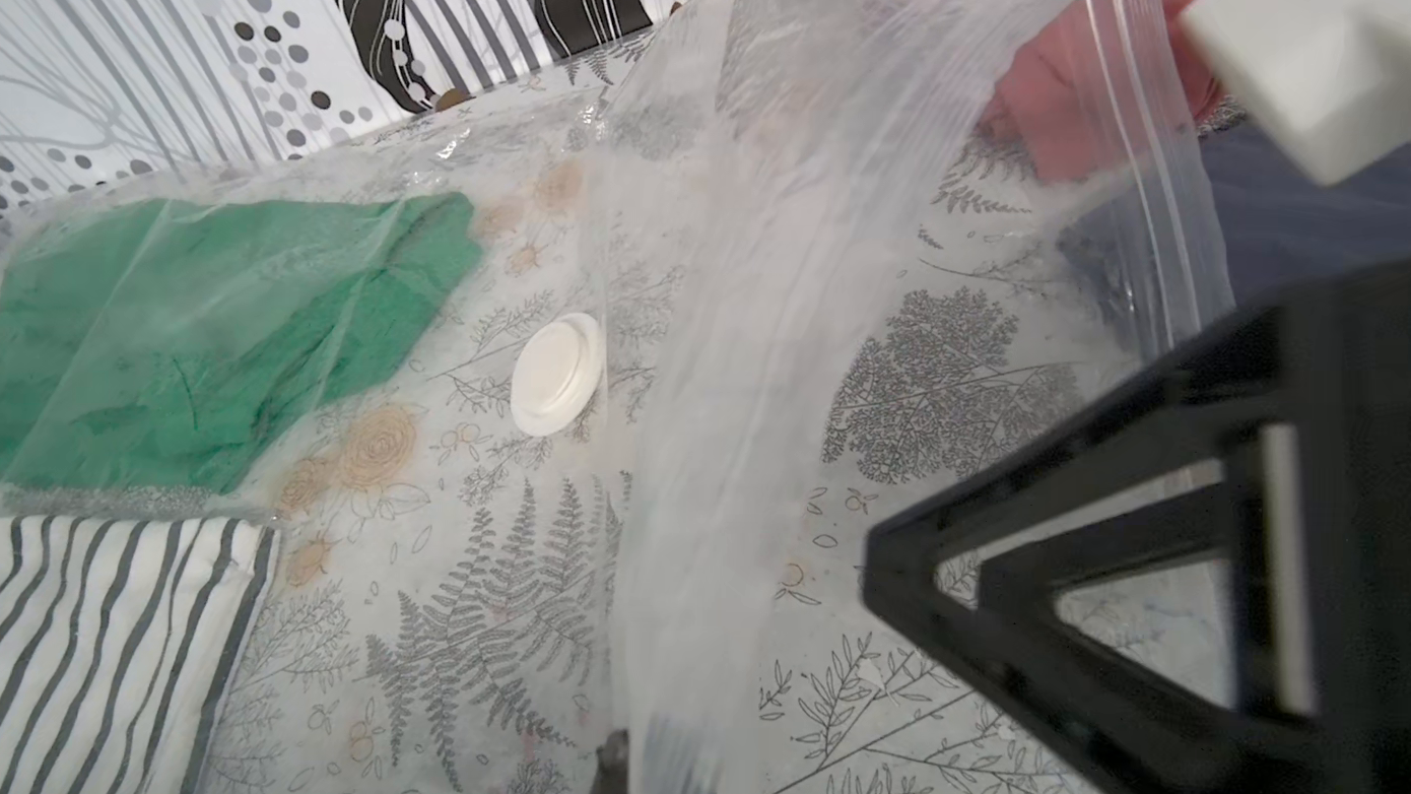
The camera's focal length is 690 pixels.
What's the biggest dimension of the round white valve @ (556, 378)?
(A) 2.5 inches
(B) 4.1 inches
A
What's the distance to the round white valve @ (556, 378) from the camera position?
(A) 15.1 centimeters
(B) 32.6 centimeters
B
